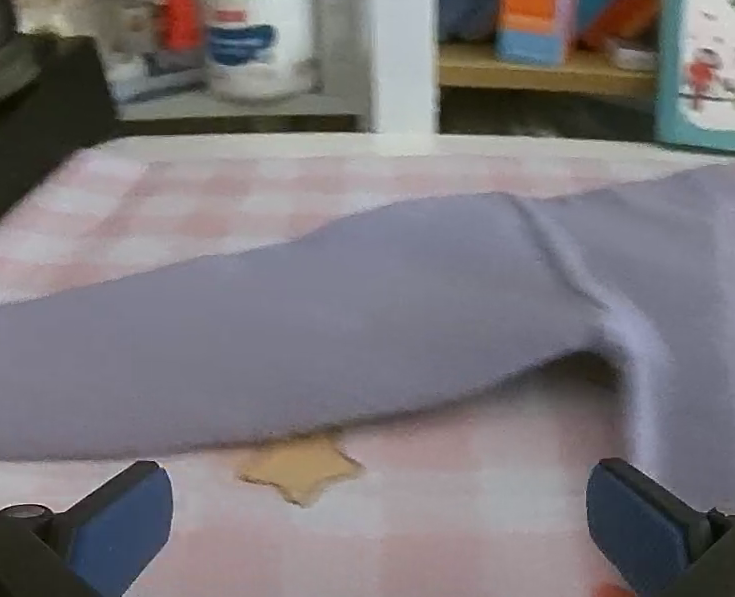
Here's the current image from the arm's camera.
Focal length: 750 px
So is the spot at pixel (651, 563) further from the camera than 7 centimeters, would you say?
Yes

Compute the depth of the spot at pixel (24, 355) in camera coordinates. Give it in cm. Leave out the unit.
26.5

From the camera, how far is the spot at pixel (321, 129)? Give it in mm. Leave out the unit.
555

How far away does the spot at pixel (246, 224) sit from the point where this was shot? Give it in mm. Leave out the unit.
367

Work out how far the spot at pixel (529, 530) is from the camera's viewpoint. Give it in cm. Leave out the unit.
19.3

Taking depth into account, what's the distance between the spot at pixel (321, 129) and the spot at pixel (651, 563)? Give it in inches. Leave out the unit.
19.2

